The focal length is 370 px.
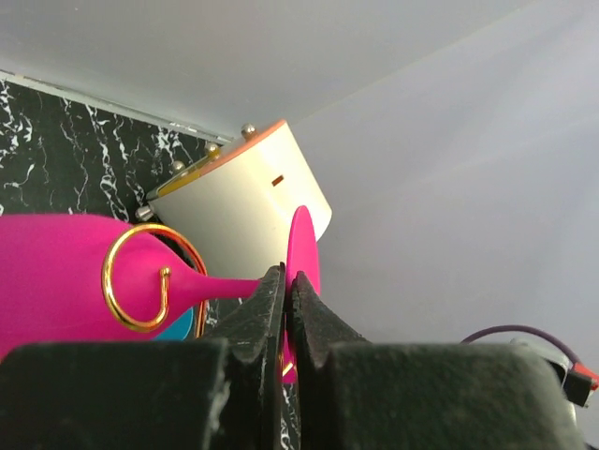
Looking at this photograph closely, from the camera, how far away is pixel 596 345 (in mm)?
573

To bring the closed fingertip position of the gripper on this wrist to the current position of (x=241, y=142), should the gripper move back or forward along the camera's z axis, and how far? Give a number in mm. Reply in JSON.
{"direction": "forward", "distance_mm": 370}

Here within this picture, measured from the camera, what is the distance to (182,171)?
0.589 meters

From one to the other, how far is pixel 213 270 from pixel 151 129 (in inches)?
11.97

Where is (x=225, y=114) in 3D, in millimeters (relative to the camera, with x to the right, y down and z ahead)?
(-144, -239, 778)

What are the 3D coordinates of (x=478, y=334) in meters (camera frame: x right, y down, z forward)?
(0.336, 0.192, 0.656)

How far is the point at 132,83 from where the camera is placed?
1.974ft

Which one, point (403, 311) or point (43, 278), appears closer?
point (43, 278)

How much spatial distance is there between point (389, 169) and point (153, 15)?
0.510 metres

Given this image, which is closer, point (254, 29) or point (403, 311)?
point (254, 29)

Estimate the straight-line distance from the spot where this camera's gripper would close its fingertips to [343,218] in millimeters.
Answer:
683

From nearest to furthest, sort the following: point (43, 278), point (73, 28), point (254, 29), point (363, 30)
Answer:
1. point (43, 278)
2. point (73, 28)
3. point (254, 29)
4. point (363, 30)

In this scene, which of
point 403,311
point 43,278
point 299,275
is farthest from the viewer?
point 403,311

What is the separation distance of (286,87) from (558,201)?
535 mm

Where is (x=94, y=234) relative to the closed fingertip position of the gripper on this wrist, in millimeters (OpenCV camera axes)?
(-93, -15, 24)

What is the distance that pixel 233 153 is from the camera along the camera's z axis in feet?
1.516

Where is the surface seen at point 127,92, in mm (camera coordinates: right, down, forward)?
(-278, -228, 612)

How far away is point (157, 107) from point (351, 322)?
58.8 cm

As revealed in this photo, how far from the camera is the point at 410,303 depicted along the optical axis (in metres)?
0.737

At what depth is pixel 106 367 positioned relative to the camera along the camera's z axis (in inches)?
1.25

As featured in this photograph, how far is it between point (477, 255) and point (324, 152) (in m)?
0.397

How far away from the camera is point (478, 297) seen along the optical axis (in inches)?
26.28

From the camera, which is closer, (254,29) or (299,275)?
(299,275)

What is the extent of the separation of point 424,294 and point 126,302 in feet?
2.164

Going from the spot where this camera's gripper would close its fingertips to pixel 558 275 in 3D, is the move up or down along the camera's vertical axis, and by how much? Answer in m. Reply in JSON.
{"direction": "down", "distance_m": 0.060}

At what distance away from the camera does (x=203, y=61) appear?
60.4 centimetres

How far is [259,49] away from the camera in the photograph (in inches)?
24.31
